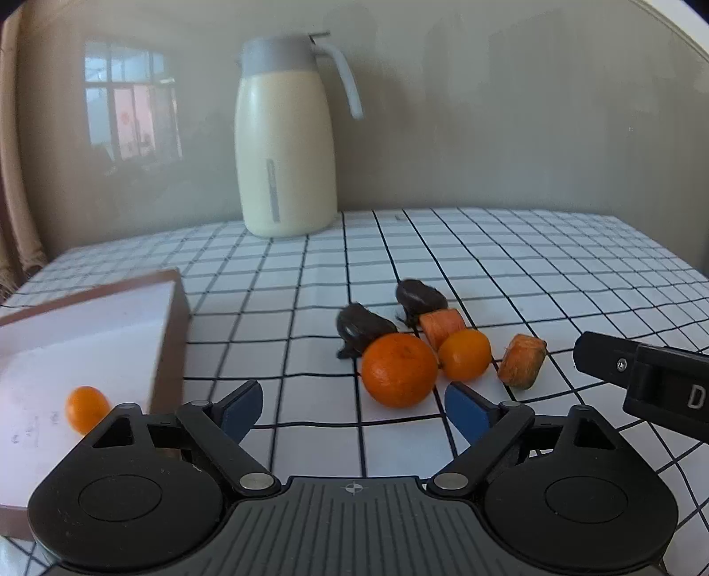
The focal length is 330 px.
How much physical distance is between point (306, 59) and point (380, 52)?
0.146m

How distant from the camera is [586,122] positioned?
438mm

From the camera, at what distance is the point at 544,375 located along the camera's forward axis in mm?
195

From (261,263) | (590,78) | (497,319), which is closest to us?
(497,319)

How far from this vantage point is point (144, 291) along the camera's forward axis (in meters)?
0.241

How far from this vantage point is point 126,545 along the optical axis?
0.035 m

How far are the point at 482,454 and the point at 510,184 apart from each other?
0.555 meters

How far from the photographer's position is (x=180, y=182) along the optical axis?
18.57 inches

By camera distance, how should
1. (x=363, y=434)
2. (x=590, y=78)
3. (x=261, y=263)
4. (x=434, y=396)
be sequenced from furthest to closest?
(x=590, y=78)
(x=261, y=263)
(x=434, y=396)
(x=363, y=434)

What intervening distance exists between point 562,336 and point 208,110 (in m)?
0.548

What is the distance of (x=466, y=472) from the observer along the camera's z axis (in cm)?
6.3

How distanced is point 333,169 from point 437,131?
7.43 inches

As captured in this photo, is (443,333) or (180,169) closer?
(443,333)

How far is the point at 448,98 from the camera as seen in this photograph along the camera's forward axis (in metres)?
0.431

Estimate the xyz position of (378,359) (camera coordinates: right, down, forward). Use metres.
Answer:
(0.012, 0.028, 0.171)

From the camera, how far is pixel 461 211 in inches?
19.60

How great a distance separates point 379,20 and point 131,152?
1.504 feet

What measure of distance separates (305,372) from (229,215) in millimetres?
395

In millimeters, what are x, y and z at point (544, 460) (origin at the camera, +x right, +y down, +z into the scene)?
(44, 36, 63)

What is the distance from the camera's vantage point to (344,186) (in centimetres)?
49.8

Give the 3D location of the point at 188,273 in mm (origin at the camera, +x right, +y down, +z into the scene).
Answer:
(-191, -38, 346)

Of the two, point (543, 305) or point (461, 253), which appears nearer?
point (543, 305)

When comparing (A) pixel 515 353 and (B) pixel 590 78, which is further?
(B) pixel 590 78
